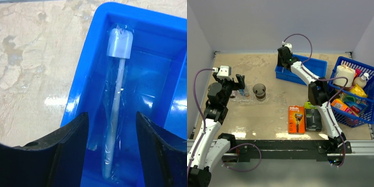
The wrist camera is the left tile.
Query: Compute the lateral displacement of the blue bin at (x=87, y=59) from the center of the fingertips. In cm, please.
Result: 2.1 centimeters left.
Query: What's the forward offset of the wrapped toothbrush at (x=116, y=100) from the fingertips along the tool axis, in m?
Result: About 0.018 meters.
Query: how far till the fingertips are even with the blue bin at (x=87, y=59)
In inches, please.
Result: About 1.2 inches.
